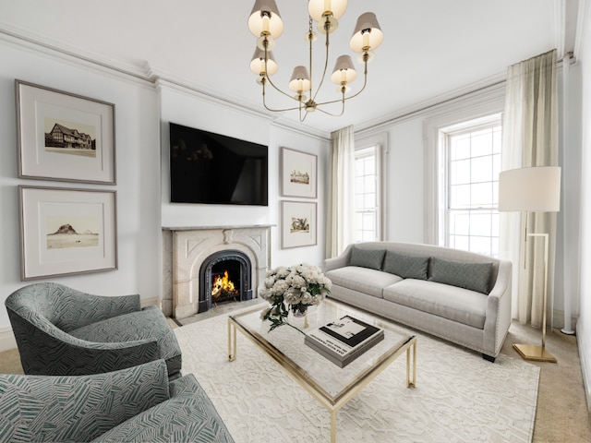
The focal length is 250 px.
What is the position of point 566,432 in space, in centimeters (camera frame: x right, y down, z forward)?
(159, 124, 144)

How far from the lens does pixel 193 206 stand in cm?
331

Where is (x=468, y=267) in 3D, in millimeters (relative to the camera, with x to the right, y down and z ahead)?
(1865, 492, 2648)

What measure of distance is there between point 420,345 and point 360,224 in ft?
9.18

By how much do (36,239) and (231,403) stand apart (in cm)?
246

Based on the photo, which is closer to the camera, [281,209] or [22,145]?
[22,145]

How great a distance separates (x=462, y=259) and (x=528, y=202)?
1.03 meters

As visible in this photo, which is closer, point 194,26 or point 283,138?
point 194,26

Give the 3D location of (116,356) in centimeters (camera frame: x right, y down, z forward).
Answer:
(-92, 70, 127)

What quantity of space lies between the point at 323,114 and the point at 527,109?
263 centimetres

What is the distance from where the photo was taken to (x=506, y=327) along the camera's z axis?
2.36 meters

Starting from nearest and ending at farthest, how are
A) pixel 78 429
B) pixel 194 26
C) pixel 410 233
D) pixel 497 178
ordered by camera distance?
pixel 78 429, pixel 194 26, pixel 497 178, pixel 410 233

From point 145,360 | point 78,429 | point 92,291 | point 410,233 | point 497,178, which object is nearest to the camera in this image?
point 78,429

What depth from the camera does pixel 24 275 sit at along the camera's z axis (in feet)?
7.71

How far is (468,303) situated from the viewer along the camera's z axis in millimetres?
2279

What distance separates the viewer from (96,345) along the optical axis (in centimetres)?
127

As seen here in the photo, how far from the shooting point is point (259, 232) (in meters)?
3.91

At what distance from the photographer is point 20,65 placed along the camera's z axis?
2348 mm

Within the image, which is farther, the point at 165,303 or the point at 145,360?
the point at 165,303

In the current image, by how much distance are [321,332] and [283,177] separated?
312 centimetres

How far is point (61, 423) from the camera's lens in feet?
2.50

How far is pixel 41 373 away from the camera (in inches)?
48.5

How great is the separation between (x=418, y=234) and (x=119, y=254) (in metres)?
4.16
